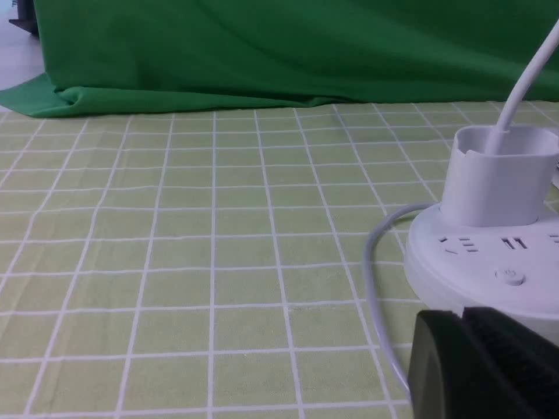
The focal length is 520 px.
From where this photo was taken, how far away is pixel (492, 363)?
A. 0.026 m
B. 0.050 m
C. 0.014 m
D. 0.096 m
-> D.
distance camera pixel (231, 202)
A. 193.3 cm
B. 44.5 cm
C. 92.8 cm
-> B.
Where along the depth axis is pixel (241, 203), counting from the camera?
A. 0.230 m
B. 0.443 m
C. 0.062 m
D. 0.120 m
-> B.
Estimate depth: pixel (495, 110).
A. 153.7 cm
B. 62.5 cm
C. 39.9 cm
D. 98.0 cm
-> B.
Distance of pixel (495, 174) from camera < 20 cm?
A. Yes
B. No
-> B.
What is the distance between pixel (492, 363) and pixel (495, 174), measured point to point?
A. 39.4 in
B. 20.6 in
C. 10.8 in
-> C.
